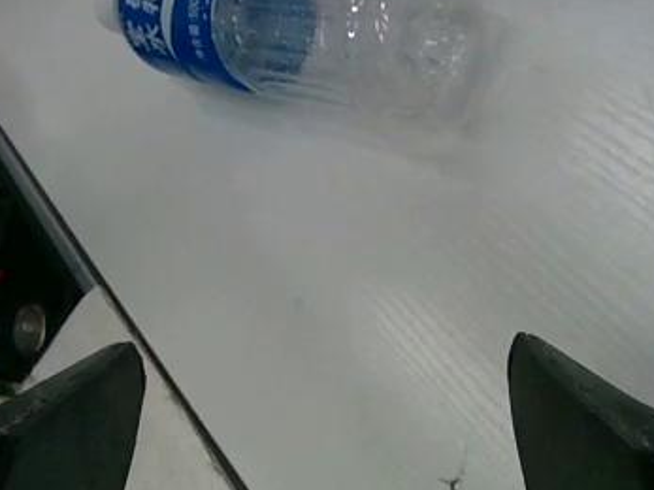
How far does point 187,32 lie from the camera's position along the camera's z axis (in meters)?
0.318

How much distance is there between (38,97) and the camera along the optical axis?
1.576 feet

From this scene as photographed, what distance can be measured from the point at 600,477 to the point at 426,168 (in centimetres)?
21.6

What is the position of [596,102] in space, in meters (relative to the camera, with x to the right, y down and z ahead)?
(0.097, -0.051, 0.267)

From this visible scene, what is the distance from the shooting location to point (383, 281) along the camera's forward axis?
0.305 meters

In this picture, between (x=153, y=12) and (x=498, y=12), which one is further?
(x=153, y=12)

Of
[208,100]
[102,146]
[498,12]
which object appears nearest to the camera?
[498,12]

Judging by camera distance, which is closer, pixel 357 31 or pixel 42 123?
pixel 357 31

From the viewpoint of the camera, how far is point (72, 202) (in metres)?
0.437

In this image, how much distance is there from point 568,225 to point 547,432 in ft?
0.511

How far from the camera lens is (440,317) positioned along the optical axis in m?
0.287

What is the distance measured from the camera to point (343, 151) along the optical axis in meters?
0.329

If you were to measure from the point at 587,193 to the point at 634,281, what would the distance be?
3.6cm

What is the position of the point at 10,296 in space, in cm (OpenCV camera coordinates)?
(-18.6, 3.1, 44.1)

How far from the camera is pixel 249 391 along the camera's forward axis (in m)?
0.335

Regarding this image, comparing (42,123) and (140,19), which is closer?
(140,19)

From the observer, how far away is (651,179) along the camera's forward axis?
250 mm

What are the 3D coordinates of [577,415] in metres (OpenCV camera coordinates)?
(0.036, 0.025, 0.106)

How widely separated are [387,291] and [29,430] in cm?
21.4

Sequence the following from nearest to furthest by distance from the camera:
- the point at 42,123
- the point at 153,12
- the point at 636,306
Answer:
the point at 636,306
the point at 153,12
the point at 42,123

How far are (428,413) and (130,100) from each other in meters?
0.252

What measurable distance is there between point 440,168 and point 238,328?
12.0 centimetres

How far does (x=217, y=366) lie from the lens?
34.9 cm
